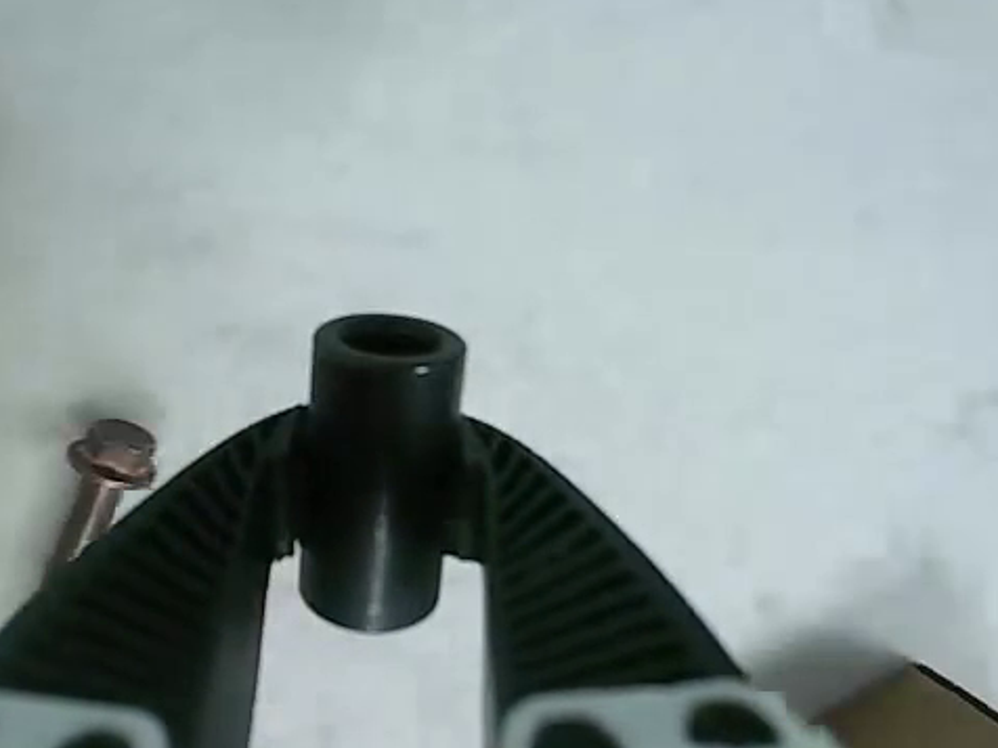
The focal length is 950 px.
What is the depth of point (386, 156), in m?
0.232
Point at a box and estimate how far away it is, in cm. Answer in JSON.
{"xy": [955, 736], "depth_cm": 24.2}
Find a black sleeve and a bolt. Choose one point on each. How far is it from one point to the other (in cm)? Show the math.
Black sleeve: at (384, 363), depth: about 11.7 cm
Bolt: at (95, 489), depth: about 21.6 cm
Difference in the image plane: about 7.4 cm
Depth difference = 21.6 - 11.7 = 9.9 cm
Total distance = sqrt(difference in the image plane^2 + depth difference^2) = sqrt(7.4^2 + 9.9^2) = 12.4 cm
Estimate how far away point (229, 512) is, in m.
0.107
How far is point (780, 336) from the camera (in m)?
0.254
